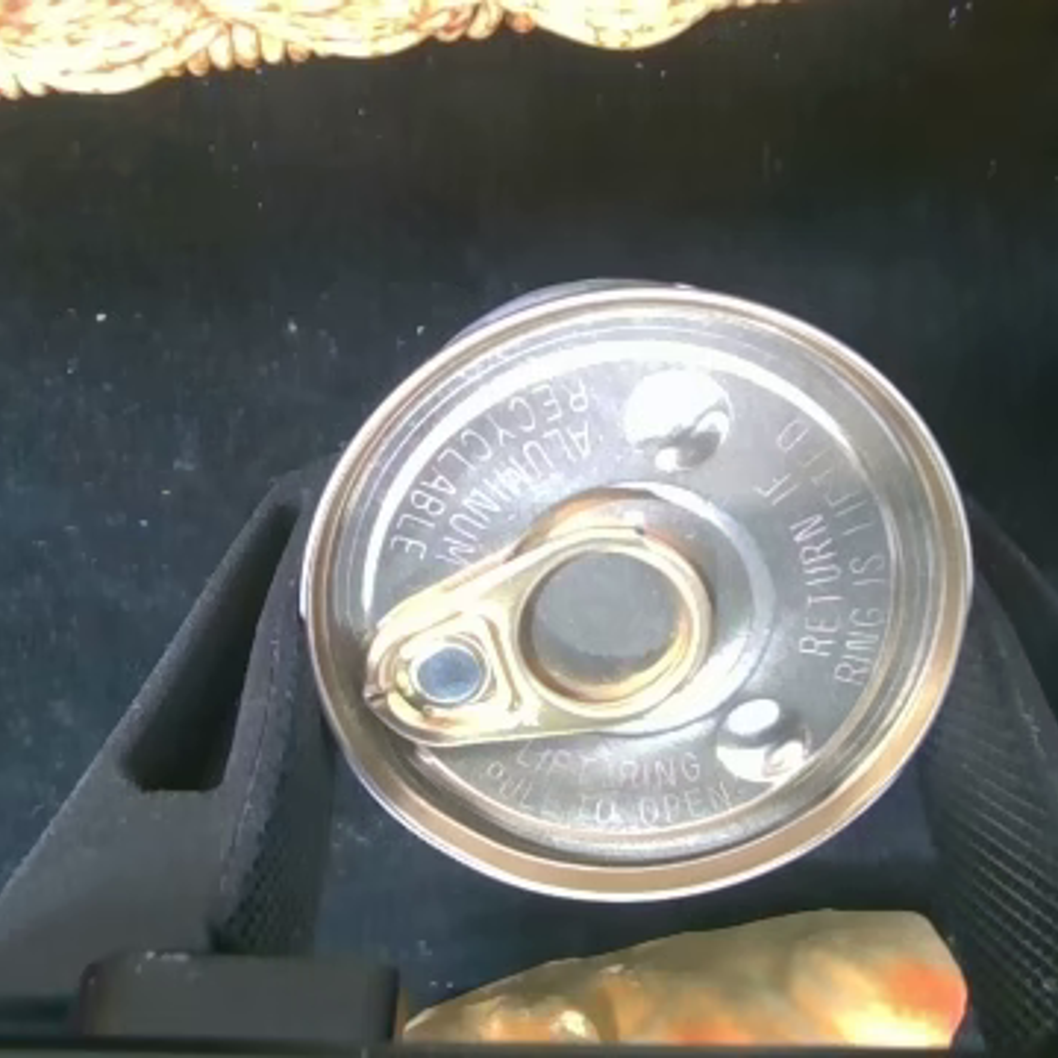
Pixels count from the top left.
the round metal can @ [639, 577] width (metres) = 0.069
